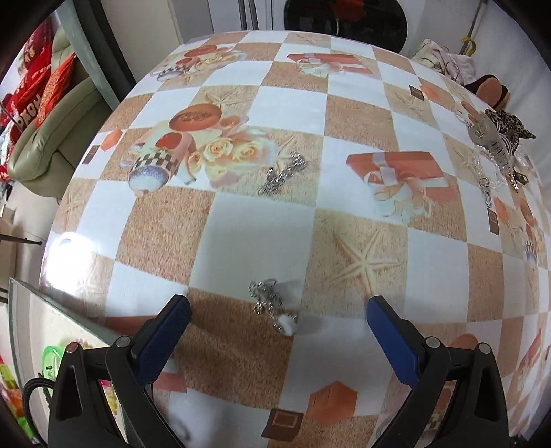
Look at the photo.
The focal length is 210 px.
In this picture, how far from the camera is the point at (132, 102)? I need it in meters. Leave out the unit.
0.180
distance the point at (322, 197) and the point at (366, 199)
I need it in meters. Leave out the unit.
0.032
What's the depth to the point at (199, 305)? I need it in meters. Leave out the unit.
0.113
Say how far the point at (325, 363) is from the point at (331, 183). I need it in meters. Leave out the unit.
0.113
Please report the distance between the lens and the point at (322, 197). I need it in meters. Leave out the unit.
0.134
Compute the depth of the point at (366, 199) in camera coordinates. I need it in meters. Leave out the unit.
0.133
